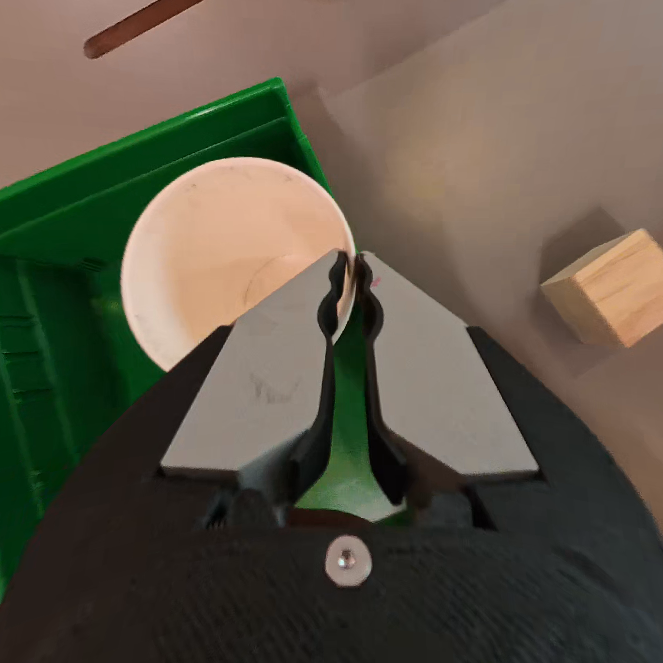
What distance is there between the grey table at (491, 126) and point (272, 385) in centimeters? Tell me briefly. The grey table at (491, 126) and point (272, 385) are 28.5 cm apart.
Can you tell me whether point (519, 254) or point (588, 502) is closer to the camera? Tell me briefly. Looking at point (519, 254) and point (588, 502), what sits nearer the lens is point (588, 502).
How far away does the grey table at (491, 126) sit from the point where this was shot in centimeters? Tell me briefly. The range from the camera to the grey table at (491, 126) is 27.2 cm.
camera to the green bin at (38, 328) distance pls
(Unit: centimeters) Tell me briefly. The green bin at (38, 328) sits 25.8 cm from the camera.
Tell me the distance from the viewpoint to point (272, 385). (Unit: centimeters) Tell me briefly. The distance from the camera to point (272, 385) is 8.2 cm.
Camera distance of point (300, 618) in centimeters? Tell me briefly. Point (300, 618) has a depth from the camera of 4.9 cm.
